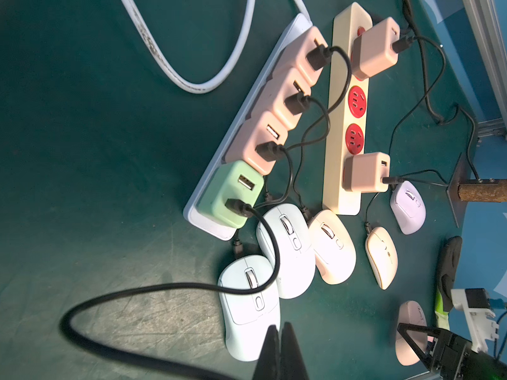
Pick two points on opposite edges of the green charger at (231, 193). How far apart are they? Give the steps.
Real span ~ 4.2 cm
Opposite edges: (217, 222), (247, 164)
Span in the image = sqrt((247 - 217)**2 + (222 - 164)**2) = 65 px
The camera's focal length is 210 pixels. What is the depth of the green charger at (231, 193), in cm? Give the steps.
Distance from the camera = focal length * real span / span in the image = 210 * 4.2 / 65 = 13.6 cm
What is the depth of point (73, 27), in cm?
14.4
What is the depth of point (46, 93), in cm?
13.8
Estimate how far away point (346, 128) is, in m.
0.267
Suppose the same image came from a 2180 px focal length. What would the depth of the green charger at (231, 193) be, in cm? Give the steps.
Distance from the camera = focal length * real span / span in the image = 2180 * 4.2 / 65 = 140.9 cm
